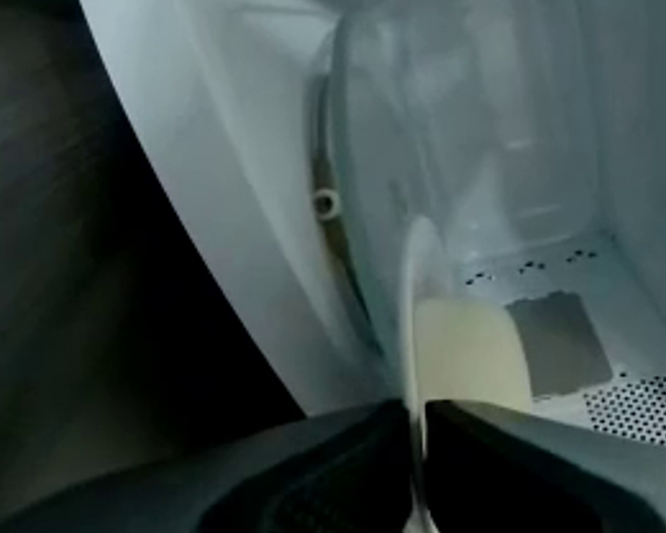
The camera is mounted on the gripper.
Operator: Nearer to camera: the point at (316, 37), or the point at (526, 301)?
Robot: the point at (316, 37)
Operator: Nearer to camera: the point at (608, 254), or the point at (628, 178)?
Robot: the point at (628, 178)
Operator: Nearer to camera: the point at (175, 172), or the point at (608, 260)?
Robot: the point at (175, 172)
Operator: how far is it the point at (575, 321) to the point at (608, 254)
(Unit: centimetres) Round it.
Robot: about 10 centimetres
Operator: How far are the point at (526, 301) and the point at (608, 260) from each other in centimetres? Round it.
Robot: about 9 centimetres
